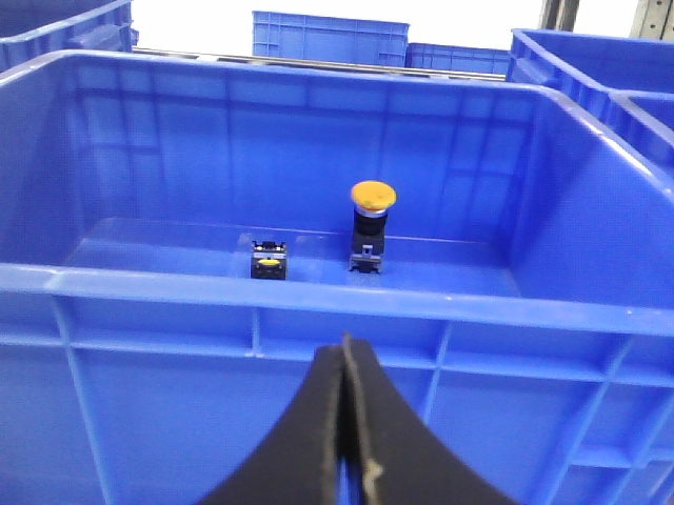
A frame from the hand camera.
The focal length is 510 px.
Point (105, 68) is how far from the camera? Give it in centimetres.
Somewhere near 43.0 centimetres.
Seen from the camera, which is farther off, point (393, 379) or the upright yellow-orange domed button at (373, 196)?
It would be the upright yellow-orange domed button at (373, 196).
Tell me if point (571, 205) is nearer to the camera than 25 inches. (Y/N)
Y
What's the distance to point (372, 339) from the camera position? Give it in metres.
The camera is 0.189 metres from point (372, 339).
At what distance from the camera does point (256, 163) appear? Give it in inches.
It's about 18.4 inches away.
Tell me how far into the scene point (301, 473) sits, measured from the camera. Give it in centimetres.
Around 6.8 centimetres.
